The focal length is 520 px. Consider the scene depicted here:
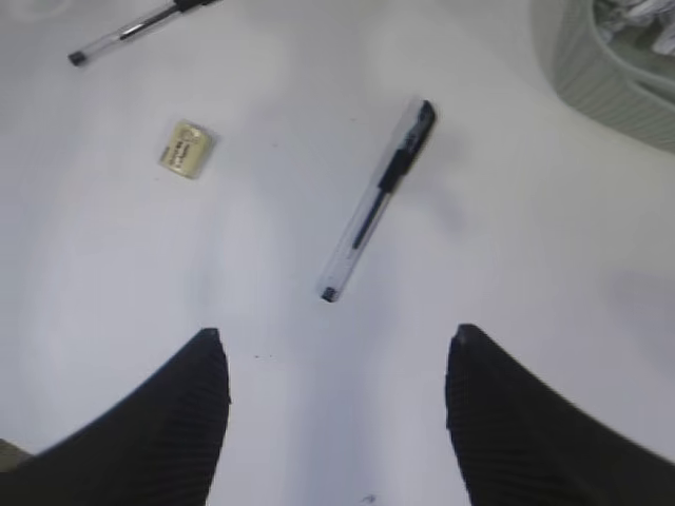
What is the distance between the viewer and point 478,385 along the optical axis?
97 mm

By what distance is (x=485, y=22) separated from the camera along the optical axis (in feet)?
1.18

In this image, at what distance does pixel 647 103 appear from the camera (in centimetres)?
27.9

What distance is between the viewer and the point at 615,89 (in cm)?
28.2

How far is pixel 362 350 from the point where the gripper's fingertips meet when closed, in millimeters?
222

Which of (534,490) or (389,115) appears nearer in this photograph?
(534,490)

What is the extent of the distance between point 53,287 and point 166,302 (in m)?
0.08

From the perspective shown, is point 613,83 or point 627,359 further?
point 627,359

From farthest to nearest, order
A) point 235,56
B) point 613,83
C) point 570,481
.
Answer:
1. point 235,56
2. point 613,83
3. point 570,481

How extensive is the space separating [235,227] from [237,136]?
6.3cm

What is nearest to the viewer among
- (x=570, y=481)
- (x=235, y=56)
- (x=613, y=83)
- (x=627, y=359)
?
(x=570, y=481)

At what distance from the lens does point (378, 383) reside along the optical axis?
33.4 centimetres

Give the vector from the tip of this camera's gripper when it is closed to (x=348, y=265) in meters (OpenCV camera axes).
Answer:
(0.007, -0.005, 0.221)

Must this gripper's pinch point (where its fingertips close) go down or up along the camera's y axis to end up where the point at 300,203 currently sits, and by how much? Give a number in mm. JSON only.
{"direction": "up", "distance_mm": 46}

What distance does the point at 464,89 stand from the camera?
355mm

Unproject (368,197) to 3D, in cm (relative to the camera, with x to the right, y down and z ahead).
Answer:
(1.9, -2.4, 34.7)

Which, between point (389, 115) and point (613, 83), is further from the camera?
point (389, 115)

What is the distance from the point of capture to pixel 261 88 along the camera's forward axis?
1.177ft

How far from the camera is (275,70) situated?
1.181 ft

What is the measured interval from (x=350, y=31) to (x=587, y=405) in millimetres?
291

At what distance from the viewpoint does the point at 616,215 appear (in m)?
0.34

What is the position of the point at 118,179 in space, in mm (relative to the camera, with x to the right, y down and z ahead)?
(-151, -37, 355)

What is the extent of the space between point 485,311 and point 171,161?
228 mm

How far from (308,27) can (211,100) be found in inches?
3.33

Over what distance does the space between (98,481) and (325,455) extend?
289 millimetres

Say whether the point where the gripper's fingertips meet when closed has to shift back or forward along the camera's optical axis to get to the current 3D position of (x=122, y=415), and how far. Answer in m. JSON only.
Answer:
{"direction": "back", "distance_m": 0.040}

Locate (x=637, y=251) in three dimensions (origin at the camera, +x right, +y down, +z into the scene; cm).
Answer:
(19.2, 1.1, 33.7)
